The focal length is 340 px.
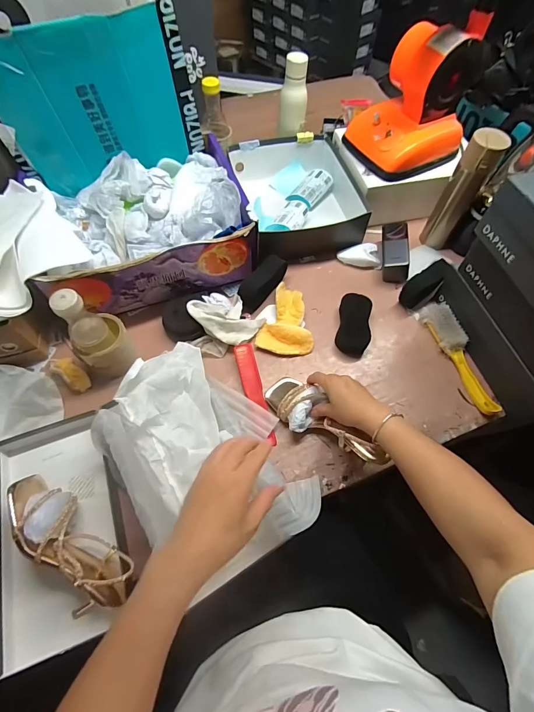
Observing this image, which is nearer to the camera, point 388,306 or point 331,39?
point 388,306

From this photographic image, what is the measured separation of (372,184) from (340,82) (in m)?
0.653

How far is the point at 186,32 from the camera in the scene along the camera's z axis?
2.723 feet

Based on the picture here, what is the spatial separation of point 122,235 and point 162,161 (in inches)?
7.75

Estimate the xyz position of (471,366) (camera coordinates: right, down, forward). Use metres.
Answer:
(0.386, 0.019, 0.644)

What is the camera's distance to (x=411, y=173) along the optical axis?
730mm

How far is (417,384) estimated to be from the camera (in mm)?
635

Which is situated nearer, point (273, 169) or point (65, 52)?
point (65, 52)

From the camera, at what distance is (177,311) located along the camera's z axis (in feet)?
2.147

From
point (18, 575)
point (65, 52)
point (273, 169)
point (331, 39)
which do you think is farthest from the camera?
point (331, 39)

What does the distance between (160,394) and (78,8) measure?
1.984ft

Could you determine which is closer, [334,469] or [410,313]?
[334,469]

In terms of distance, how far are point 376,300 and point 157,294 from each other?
0.456 metres

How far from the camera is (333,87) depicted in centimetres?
111.5

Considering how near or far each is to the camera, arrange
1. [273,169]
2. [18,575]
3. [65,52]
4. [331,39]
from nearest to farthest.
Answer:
[18,575] → [65,52] → [273,169] → [331,39]

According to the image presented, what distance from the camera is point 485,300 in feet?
1.930

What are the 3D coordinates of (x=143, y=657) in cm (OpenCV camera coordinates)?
(-9.5, 23.2, 26.2)

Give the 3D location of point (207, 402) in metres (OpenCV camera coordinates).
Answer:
(-0.087, 0.068, 0.495)

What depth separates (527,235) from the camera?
459 mm

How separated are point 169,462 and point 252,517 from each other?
136 mm

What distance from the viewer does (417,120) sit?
0.684 meters

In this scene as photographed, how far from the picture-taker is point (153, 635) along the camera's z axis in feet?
0.878

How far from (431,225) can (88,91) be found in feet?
2.366
